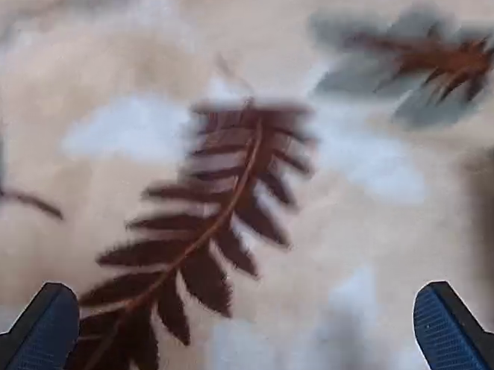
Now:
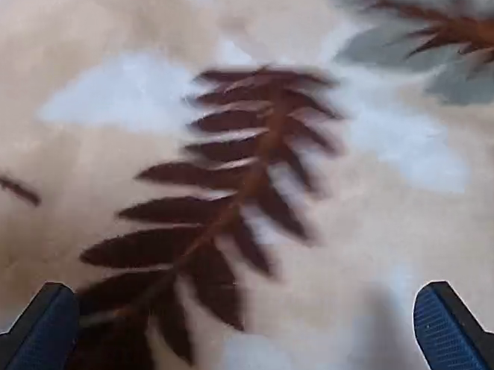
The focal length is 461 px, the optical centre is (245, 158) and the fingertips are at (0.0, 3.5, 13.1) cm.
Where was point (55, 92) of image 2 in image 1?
[72, 128]
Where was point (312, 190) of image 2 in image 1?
[288, 204]
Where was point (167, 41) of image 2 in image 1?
[166, 83]
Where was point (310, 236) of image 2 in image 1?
[286, 242]
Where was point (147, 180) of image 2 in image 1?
[150, 197]
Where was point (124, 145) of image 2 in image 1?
[131, 170]
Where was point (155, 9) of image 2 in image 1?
[155, 56]
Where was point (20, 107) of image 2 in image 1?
[43, 140]
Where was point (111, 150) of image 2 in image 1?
[120, 174]
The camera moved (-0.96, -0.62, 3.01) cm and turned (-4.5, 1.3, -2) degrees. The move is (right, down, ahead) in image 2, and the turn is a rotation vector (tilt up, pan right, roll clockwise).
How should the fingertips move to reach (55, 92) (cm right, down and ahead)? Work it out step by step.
Match in image 1: (72, 128)
Lens distortion: too large to triangulate
Depth by eye ≈ 13.9 cm
Right of the camera ≈ -6.1 cm
Down from the camera ≈ -2.1 cm
From the fingertips = (right, down, depth) - fingertips = (-6.1, -2.1, 13.9) - (0.0, 3.5, 13.1) = (-6.1, -5.6, 0.8) cm
Would closing now pinch that exact spot? no
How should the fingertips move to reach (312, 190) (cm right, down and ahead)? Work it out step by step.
Match in image 1: (288, 204)
Lens distortion: small
Corrected for the turn = (288, 204) rotated by (4.5, -1.3, 2) degrees = (276, 169)
Shift in x = 276 - 312 = -36 px
Pixels from centre = 276 - 245 = 31 px
Depth = (focal length · move right - pixels from centre · move ahead) / shift = (461 · (-0.96) - 31 · 3.01) / (-36) = (-442.56 - 93.31) / (-36) = -535.87 / (-36) = 14.9 cm
Right of the camera = (x - centre x) · depth / focal length = (312 - 245) · 14.9 / 461 = 2.2 cm
Down from the camera = (y - centre y) · depth / focal length = (190 - 158) · 14.9 / 461 = 1.0 cm
From the fingertips = (right, down, depth) - fingertips = (2.2, 1.0, 14.9) - (0.0, 3.5, 13.1) = (2.2, -2.5, 1.8) cm
Would closing now pinch that exact spot? no
